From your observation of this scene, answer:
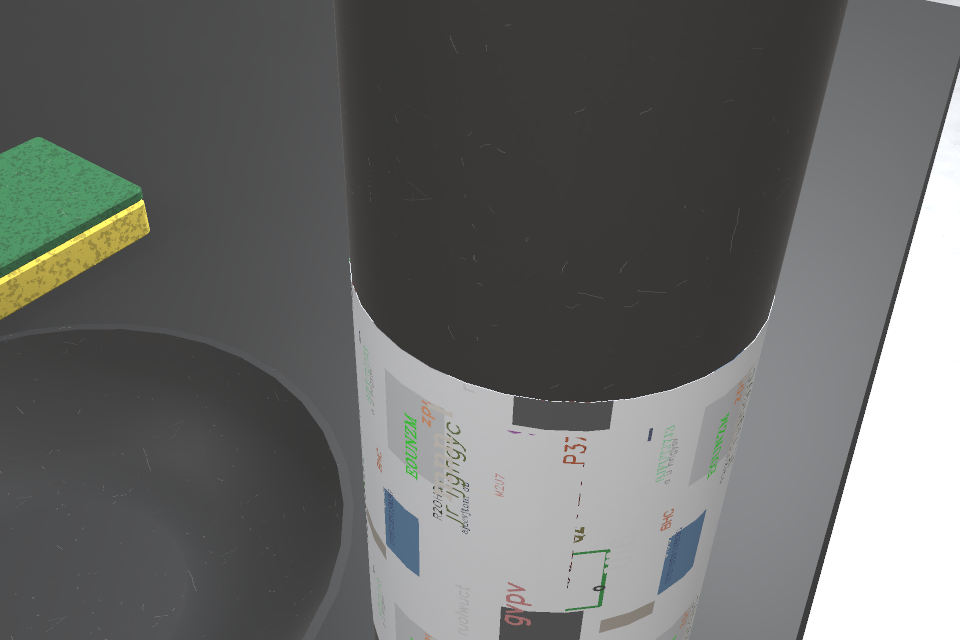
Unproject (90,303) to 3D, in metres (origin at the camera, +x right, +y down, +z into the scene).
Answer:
(-0.163, -0.007, 0.456)

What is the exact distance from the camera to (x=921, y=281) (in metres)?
1.546

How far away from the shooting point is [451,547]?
22.9 centimetres

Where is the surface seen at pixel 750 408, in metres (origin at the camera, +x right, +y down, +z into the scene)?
(0.104, 0.034, 0.417)

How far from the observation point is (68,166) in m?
0.491

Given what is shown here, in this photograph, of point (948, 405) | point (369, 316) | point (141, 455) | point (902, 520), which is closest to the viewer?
point (369, 316)

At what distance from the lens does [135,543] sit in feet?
1.165

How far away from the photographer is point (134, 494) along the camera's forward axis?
371mm

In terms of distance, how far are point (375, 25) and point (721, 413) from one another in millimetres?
101

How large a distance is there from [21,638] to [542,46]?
10.42 inches

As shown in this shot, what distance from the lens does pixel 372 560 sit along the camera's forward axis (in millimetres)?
270

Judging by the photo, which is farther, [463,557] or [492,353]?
[463,557]

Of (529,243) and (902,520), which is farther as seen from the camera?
(902,520)

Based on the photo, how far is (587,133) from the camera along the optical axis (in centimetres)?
15.9

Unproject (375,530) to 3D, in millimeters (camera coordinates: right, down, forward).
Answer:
(-25, 49, 256)

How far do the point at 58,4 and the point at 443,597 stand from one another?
1.880ft

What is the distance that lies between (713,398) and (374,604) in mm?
120

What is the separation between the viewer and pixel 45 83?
0.603 m

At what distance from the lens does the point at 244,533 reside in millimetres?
354

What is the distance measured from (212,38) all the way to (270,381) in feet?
1.153

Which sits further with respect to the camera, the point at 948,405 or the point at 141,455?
the point at 948,405

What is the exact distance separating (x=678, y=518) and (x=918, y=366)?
1290 millimetres

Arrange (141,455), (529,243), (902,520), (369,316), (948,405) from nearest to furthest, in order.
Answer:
(529,243) → (369,316) → (141,455) → (902,520) → (948,405)
